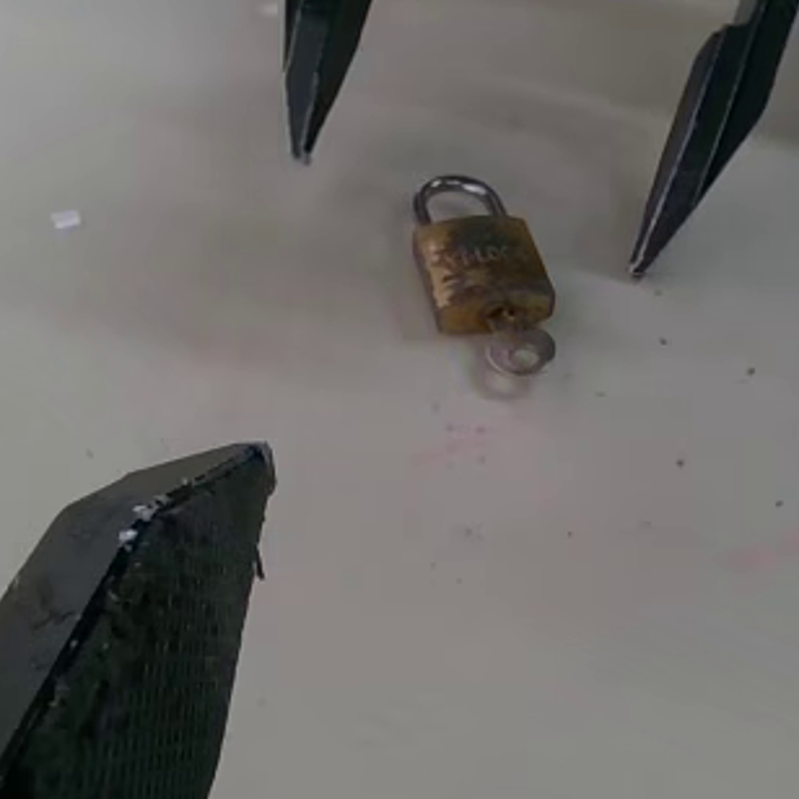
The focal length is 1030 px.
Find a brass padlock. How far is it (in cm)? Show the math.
Pixel: (488, 286)
Opposite edges: (429, 293), (540, 257)
Apparent size = √((540 - 429)² + (293 - 257)²) = 117 px
True size ≈ 2.3 cm
Distance = focal length · true size / apparent size = 1030 · 2.3 / 117 = 20.2 cm
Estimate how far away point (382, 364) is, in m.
0.187
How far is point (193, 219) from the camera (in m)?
0.204
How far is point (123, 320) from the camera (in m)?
0.185
